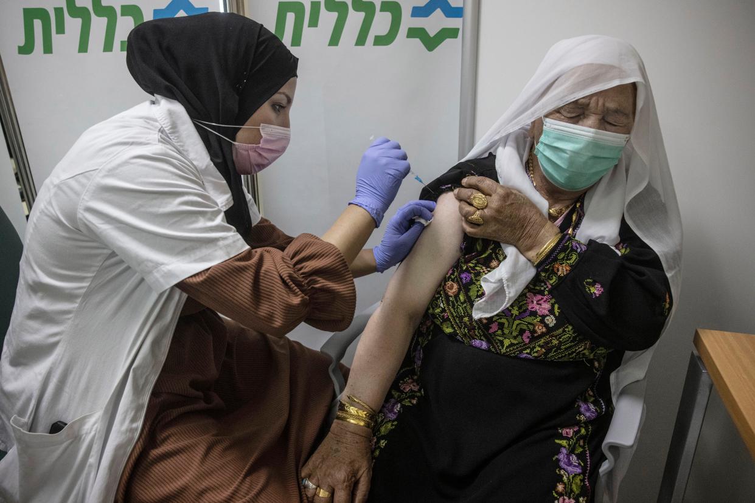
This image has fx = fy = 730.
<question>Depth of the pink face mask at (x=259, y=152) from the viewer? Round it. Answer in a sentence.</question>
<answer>The depth is 43 inches.</answer>
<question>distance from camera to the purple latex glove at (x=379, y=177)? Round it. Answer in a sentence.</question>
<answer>The depth is 45 inches.</answer>
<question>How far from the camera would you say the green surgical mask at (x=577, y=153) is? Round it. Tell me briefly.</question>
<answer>Roughly 42 inches.</answer>
